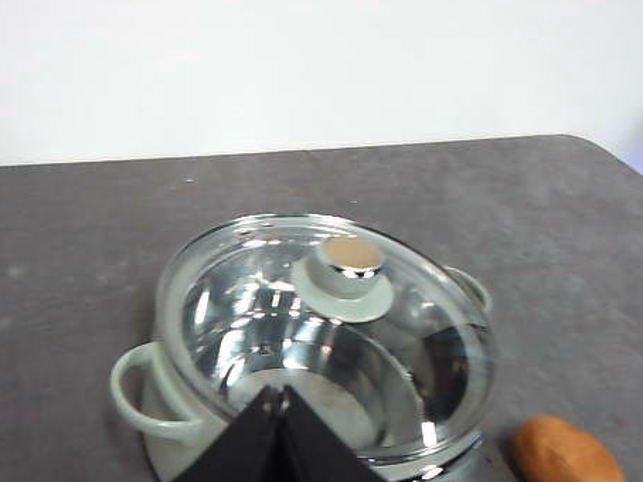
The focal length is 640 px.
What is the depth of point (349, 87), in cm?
91.2
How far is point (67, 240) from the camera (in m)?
0.677
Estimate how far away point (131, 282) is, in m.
0.642
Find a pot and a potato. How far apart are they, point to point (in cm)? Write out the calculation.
Pot: pixel (309, 362), depth ~ 56.6 cm
Potato: pixel (570, 467), depth ~ 49.8 cm
Offset across the image ~ 20.9 cm
Depth offset = 56.6 - 49.8 = 6.8 cm
Straight-line distance = sqrt(offset across the image**2 + depth offset**2) = sqrt(20.9**2 + 6.8**2) = 22.0 cm
